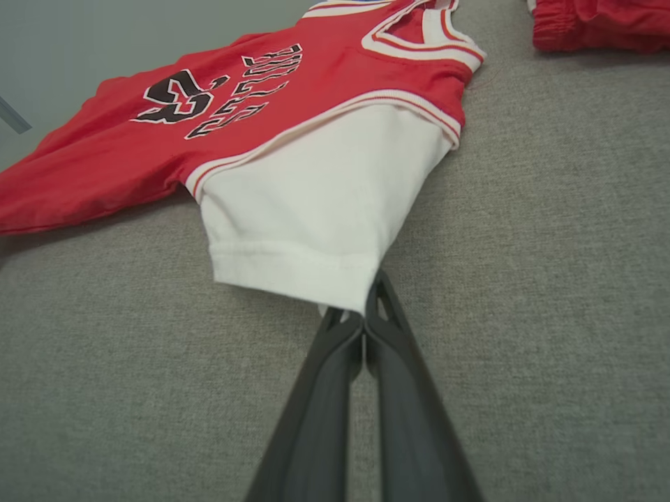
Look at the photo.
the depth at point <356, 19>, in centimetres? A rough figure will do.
29 cm
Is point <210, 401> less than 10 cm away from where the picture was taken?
no
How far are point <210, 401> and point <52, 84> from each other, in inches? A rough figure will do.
41 in
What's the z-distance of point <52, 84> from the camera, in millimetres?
826 mm
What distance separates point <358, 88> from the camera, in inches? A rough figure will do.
8 in
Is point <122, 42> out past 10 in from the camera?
yes
